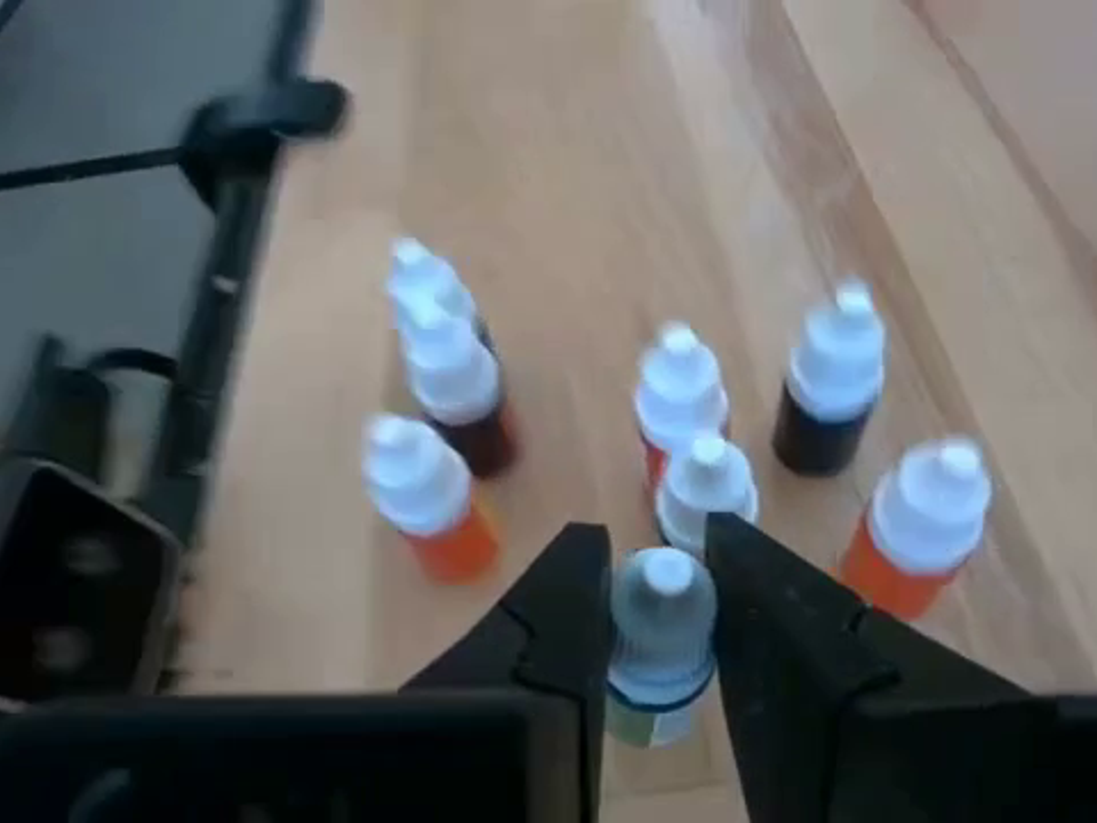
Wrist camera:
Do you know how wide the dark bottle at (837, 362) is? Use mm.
It measures about 18 mm.
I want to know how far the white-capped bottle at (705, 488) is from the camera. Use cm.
Close to 11.9 cm.
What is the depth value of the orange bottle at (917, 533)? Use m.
0.120 m or so.
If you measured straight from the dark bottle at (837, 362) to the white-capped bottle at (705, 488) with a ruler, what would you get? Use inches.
Around 1.5 in, point to point.
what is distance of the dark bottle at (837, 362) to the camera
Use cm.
I'd estimate 13.5 cm.
